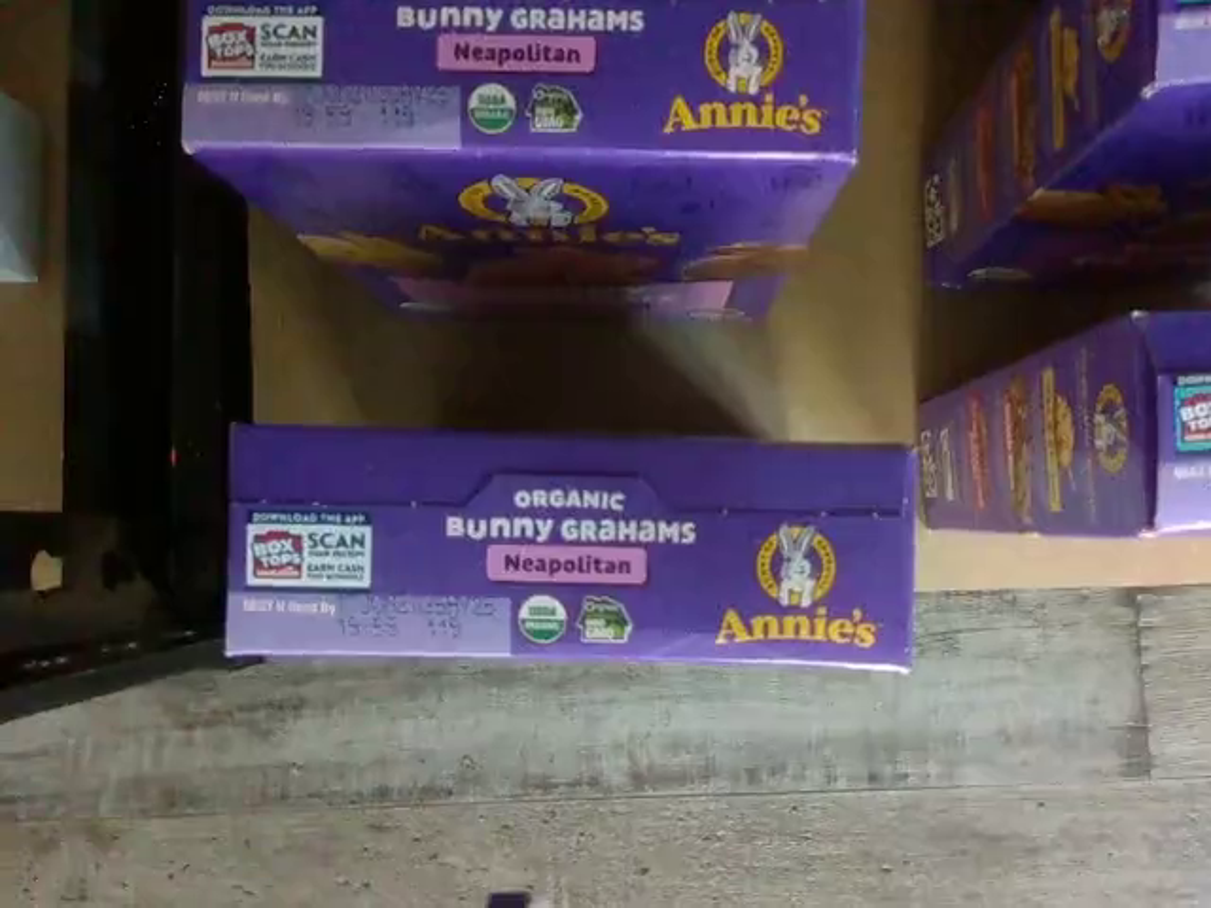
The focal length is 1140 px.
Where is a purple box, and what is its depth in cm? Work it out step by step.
Location: (385, 543)
Opposite edges: (231, 540), (912, 555)
Size in the image = √((912 − 231)² + (555 − 540)²) = 681 px
True size ≈ 13.4 cm
Distance from the camera = focal length × true size / size in the image = 1140 × 13.4 / 681 = 22.4 cm
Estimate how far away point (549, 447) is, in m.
0.23
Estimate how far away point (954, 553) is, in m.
0.42
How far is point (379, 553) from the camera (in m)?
0.23
